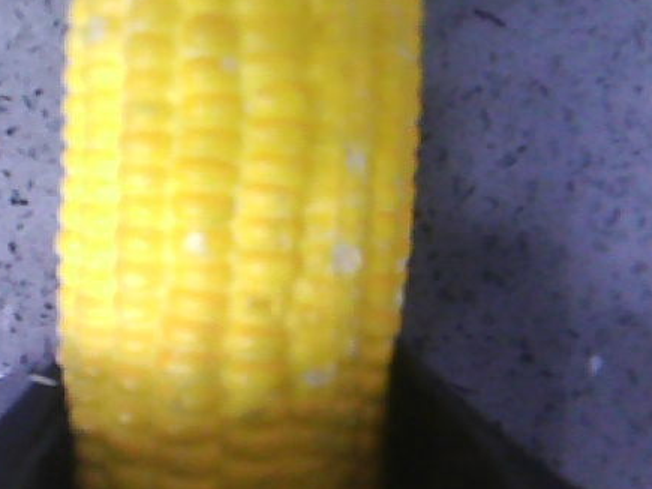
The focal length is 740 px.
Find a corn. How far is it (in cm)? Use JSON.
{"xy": [242, 77], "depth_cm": 8.5}
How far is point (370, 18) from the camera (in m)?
0.09
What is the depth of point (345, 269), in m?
0.09
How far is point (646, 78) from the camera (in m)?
0.14
